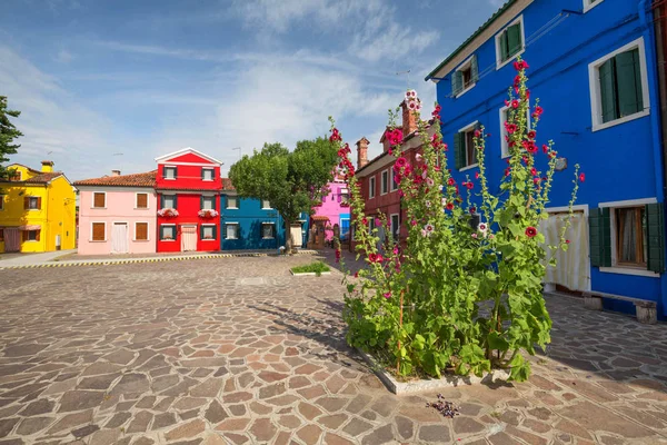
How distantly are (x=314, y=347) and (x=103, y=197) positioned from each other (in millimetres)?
29364

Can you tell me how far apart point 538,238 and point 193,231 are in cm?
2899

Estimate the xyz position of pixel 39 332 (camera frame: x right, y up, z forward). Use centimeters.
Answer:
(-577, -215, 604)

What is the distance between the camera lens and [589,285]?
8.07 meters

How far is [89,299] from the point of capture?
8891 mm

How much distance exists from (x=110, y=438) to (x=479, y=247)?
4436 mm

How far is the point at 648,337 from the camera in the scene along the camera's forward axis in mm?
5449

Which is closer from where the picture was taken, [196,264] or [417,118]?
[417,118]

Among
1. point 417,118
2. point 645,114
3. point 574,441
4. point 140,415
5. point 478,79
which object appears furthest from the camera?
point 478,79

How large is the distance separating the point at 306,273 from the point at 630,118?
36.6 feet

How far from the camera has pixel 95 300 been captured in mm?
8734

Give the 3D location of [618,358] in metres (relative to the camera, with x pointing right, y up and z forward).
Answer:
(4.21, -2.01, 4.54)

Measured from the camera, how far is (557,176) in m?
8.91

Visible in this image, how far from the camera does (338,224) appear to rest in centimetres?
3519

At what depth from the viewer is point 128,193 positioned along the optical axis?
2694 centimetres

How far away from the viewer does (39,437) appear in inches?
115

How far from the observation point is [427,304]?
394 cm

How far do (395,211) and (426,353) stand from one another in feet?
48.9

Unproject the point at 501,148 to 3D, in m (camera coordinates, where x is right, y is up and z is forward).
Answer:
(5.89, 2.59, 10.77)

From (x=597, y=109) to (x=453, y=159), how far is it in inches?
234

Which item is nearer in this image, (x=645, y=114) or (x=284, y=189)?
(x=645, y=114)

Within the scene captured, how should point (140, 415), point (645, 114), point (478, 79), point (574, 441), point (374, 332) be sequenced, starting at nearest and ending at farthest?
1. point (574, 441)
2. point (140, 415)
3. point (374, 332)
4. point (645, 114)
5. point (478, 79)

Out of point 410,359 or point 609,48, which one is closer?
point 410,359
